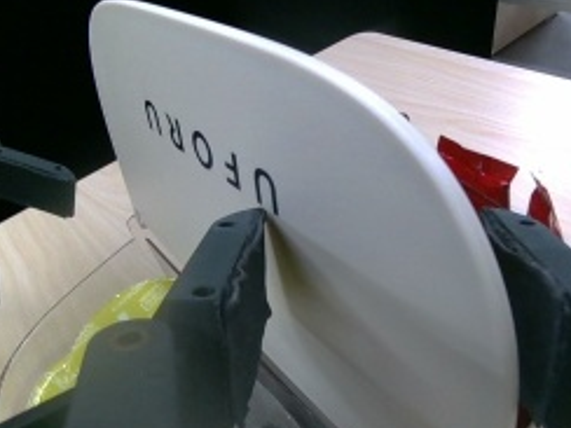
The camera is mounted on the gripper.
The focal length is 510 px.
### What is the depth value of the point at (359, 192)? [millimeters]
76 mm.

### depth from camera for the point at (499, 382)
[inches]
2.7 in.

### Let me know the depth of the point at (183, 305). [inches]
2.8 in.

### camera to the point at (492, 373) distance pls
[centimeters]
6.8 cm.

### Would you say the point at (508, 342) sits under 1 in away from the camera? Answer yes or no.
No.

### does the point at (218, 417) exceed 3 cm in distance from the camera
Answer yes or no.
Yes.

